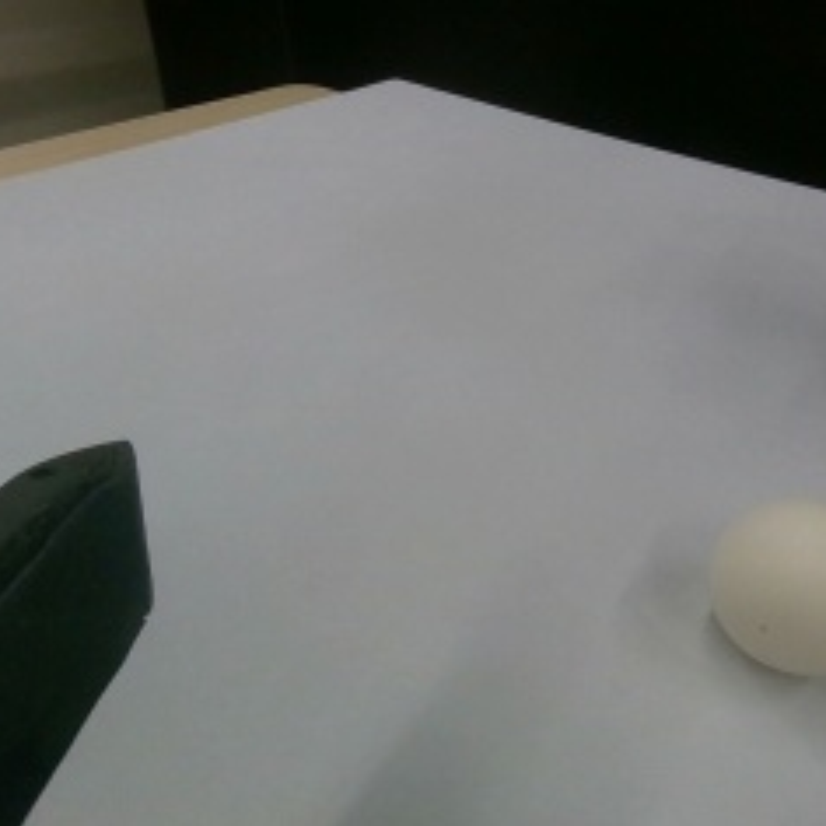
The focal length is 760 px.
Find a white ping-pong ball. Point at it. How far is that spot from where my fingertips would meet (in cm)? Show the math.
Where the fingertips would meet: pixel (495, 471), depth ≈ 11.4 cm
White ping-pong ball: pixel (789, 575), depth ≈ 16.2 cm
Forward = object depth − fingertip depth = 16.2 − 11.4 = 4.8 cm
Right of the fingertips ≈ 6.7 cm
Down from the fingertips ≈ 2.6 cm
Straight-line distance = √(forward² + right² + down²) = √(4.8² + 6.7² + 2.6²) = 8.6 cm
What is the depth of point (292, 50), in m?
1.375
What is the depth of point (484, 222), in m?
0.378
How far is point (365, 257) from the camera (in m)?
0.339
